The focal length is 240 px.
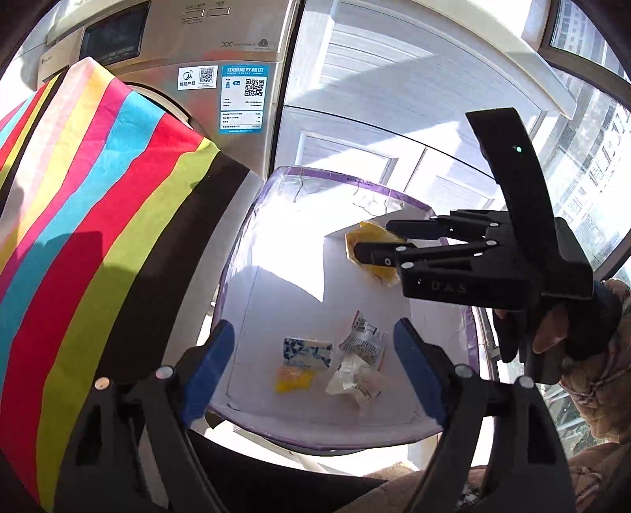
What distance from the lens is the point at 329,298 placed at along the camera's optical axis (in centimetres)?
33.9

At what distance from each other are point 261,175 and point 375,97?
23.7 cm

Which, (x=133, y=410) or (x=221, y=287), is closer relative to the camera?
(x=133, y=410)

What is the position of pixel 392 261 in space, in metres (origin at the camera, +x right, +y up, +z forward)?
(0.055, -0.001, 0.165)

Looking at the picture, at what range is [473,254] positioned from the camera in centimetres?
12.7

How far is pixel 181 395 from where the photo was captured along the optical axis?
0.06 m

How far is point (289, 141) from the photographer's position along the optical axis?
40.5cm

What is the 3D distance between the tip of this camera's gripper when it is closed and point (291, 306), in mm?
193

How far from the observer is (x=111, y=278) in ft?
0.44

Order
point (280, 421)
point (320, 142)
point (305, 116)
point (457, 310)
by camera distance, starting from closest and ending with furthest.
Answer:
point (280, 421) < point (457, 310) < point (305, 116) < point (320, 142)

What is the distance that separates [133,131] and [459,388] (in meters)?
0.38

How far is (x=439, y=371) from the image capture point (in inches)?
2.80

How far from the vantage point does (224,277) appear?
193 millimetres

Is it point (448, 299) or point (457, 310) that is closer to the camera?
point (448, 299)

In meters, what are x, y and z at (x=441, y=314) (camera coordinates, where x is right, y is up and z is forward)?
(0.167, -0.072, 0.282)

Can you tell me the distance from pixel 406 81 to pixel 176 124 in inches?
13.85

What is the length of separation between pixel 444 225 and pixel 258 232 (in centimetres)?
21.1

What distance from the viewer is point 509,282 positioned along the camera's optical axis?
3.54 inches

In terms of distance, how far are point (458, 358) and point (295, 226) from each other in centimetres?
30.5

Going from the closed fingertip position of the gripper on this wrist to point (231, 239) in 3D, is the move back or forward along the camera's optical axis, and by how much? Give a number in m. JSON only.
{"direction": "forward", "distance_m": 0.075}

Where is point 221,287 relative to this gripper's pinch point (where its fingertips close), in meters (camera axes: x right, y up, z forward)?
(-0.076, 0.012, 0.057)

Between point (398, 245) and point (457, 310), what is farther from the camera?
point (457, 310)

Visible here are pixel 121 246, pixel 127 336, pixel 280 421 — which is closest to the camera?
pixel 127 336

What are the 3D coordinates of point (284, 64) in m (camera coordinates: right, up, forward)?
(-0.047, 0.309, 0.292)

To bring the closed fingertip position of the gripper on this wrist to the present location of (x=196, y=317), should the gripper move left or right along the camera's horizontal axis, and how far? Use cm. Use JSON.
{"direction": "left", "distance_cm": 8.0}

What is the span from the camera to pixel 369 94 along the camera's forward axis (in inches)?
12.75

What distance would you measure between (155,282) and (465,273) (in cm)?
19.2
